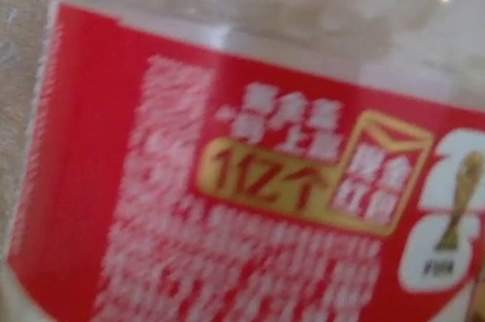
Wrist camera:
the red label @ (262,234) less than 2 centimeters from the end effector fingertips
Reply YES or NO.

NO

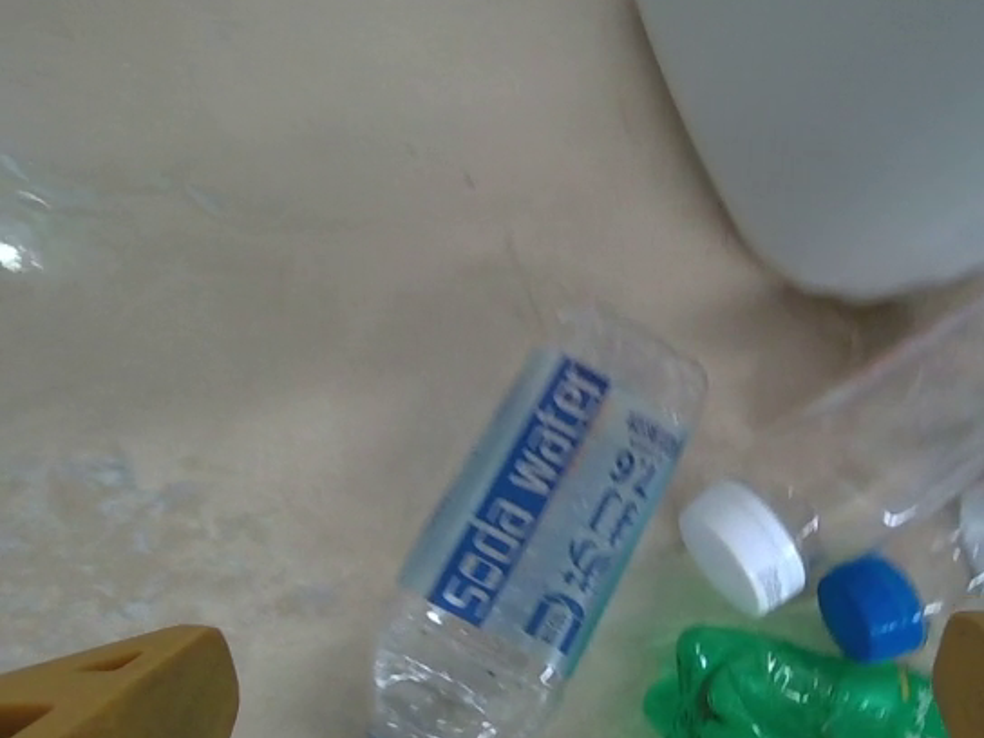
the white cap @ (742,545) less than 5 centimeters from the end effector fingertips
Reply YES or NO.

NO

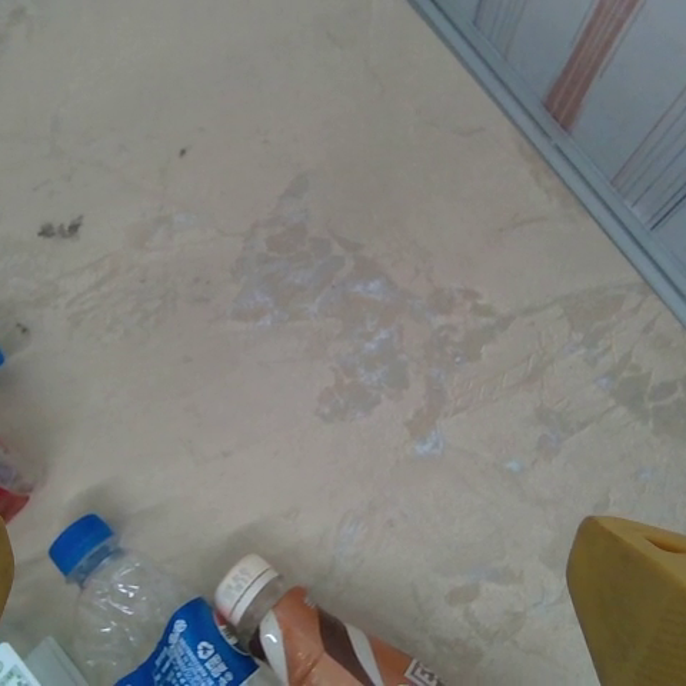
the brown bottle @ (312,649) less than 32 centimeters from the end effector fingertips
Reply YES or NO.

YES

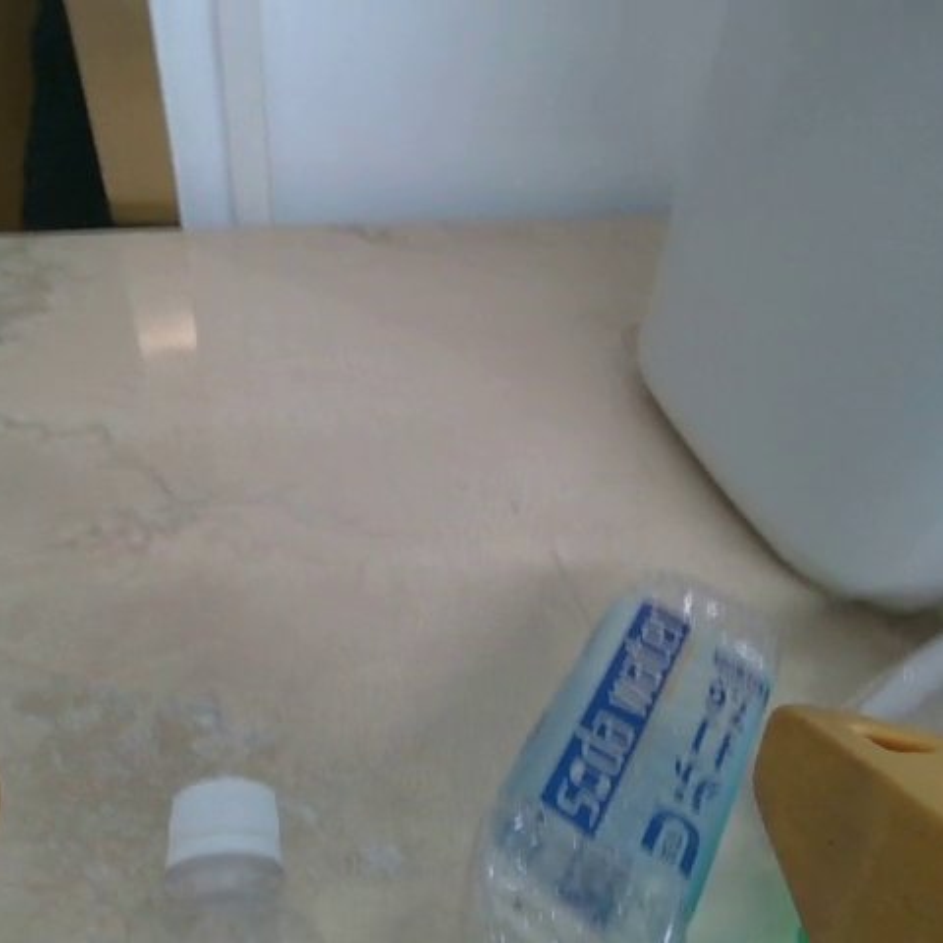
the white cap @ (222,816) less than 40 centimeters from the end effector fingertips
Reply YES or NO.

YES

